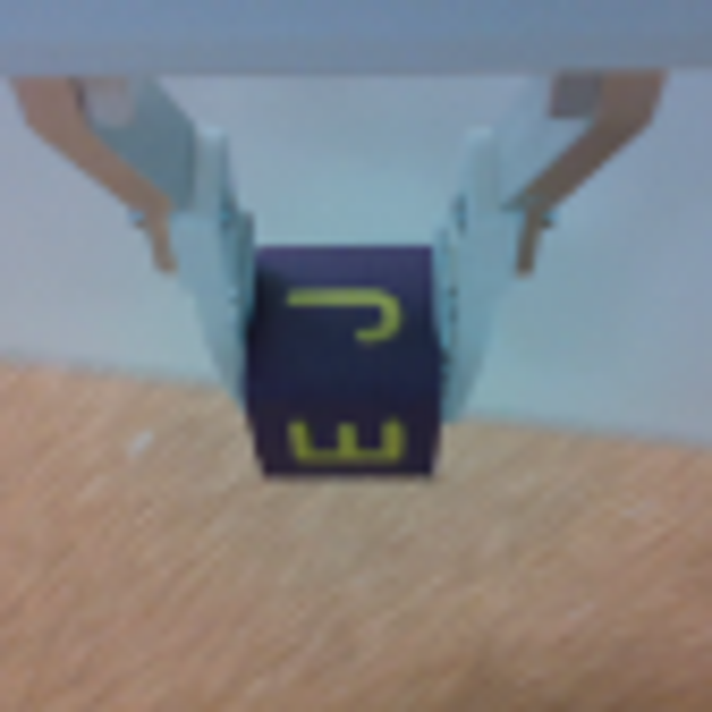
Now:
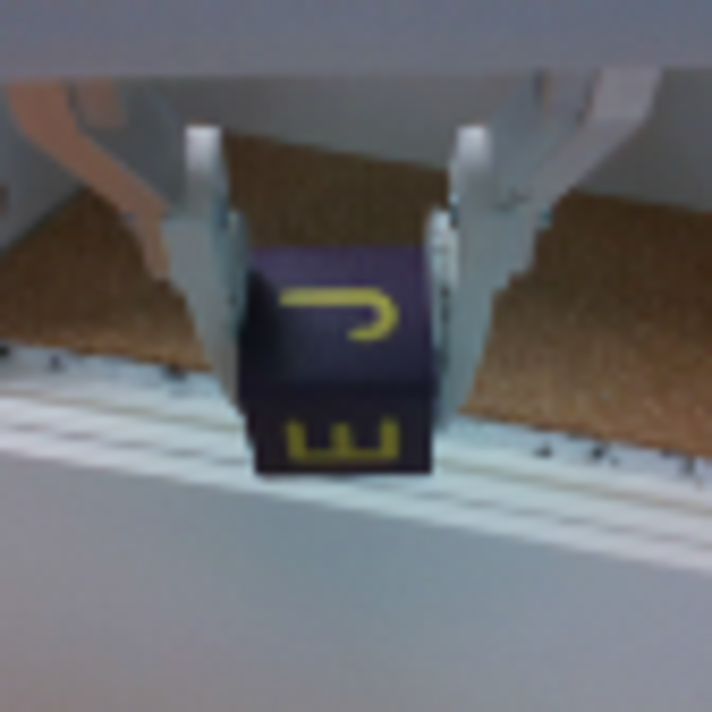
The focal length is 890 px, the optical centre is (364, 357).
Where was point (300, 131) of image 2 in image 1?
out of view
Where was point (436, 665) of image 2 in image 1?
out of view
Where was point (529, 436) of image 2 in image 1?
out of view
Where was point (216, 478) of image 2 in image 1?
out of view
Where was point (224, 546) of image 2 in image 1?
out of view
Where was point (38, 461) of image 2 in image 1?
out of view
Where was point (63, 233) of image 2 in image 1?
out of view
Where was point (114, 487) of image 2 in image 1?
out of view
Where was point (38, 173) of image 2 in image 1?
out of view
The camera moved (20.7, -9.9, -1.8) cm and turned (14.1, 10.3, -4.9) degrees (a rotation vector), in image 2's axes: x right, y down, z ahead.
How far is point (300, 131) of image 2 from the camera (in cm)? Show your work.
Match in image 1: out of view, so can't triangulate
Depth: about 53.5 cm
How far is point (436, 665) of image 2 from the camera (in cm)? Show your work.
Match in image 1: out of view, so can't triangulate
Depth: about 29.0 cm
